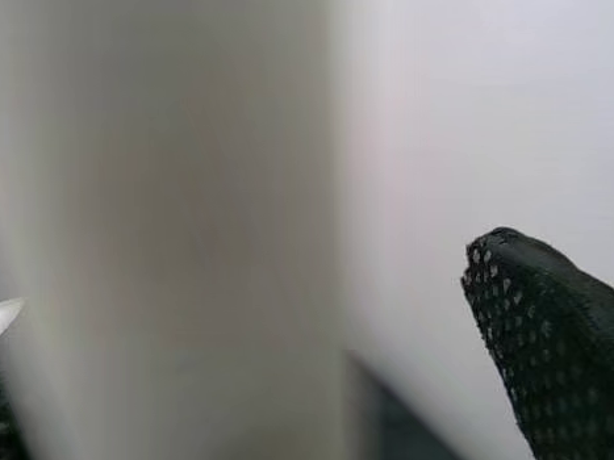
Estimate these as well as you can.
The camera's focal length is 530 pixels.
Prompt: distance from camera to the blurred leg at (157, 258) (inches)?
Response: 2 inches

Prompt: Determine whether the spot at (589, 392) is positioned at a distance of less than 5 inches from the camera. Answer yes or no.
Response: yes

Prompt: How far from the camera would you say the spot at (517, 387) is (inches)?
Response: 3 inches

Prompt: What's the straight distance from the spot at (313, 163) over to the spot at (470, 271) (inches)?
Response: 2 inches

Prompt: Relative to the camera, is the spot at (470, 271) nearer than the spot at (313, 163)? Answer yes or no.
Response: no

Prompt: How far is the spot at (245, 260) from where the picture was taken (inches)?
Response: 2 inches

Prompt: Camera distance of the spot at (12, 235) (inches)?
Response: 2 inches

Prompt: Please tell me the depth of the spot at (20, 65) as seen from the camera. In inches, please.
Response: 2 inches

